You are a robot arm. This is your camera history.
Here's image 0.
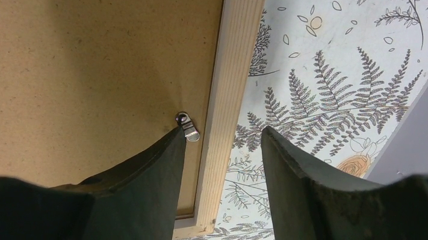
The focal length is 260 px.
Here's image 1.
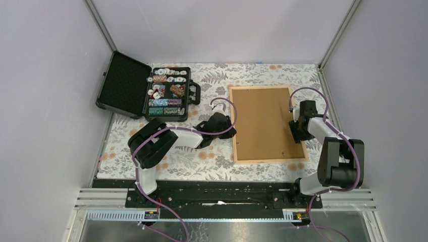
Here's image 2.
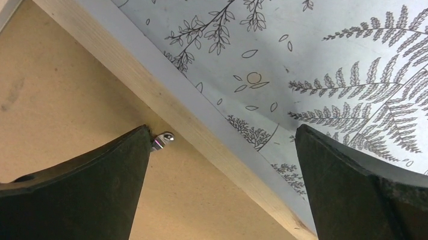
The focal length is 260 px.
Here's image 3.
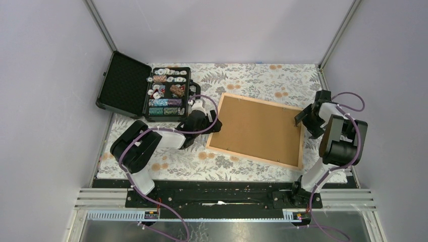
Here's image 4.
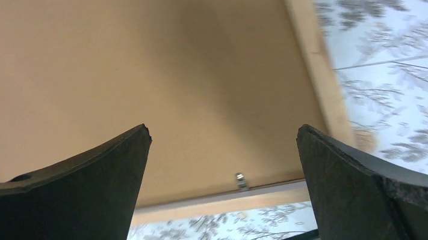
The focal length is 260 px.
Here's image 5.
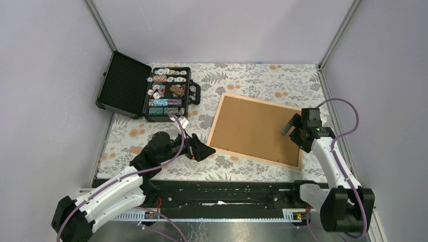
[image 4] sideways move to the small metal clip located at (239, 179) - right: 1.6 centimetres
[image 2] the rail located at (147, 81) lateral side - left
